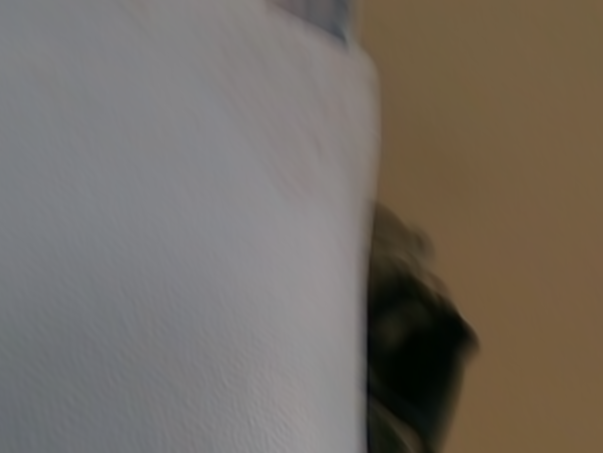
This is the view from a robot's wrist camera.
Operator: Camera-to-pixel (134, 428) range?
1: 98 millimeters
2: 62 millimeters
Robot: 2
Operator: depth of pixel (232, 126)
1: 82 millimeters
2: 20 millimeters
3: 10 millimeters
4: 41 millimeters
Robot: 1
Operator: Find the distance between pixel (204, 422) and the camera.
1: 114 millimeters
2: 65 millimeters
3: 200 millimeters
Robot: 2
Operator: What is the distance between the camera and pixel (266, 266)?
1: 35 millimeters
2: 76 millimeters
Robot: 2
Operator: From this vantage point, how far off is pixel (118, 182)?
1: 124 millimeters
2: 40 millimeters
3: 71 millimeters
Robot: 3
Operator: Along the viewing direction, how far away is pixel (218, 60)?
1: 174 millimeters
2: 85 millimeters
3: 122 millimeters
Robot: 2
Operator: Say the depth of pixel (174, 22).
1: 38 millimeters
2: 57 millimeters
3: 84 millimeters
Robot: 3
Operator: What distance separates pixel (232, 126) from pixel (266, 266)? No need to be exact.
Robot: 16 millimeters
